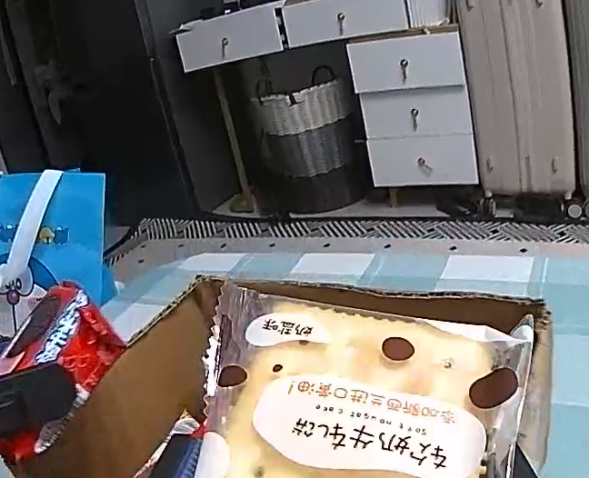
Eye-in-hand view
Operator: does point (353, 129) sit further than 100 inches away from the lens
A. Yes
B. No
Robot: B.
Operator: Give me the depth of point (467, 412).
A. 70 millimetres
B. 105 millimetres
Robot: B.
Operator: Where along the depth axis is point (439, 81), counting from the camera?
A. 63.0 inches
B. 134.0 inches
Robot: A.
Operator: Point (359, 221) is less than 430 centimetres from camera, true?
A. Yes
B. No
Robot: A.
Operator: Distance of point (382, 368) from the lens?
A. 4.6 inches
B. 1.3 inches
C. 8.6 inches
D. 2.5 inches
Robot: A.
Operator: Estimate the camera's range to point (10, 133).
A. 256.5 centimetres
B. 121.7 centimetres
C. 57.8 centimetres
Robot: A.
